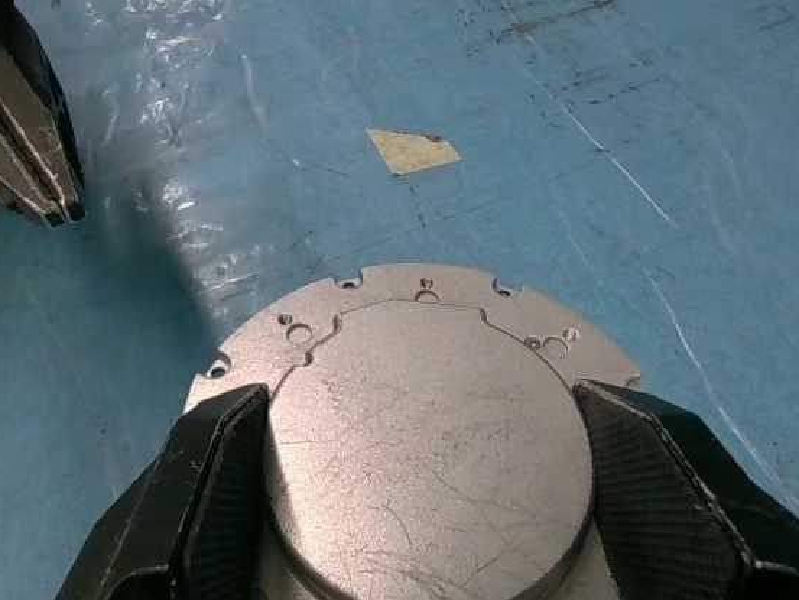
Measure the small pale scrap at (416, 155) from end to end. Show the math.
Real size ≈ 2.9 cm
Endpoints: (379, 151), (460, 160)
Size in the image = √((460 - 379)² + (160 - 151)²) = 81 px
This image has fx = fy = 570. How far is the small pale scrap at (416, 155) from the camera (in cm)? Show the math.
Distance from the camera = focal length × real size / size in the image = 570 × 2.9 / 81 = 20.4 cm
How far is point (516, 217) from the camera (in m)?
0.179
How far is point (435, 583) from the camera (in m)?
0.078
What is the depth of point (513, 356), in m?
0.101
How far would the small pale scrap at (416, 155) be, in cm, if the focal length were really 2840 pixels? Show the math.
Distance from the camera = focal length × real size / size in the image = 2840 × 2.9 / 81 = 101.7 cm
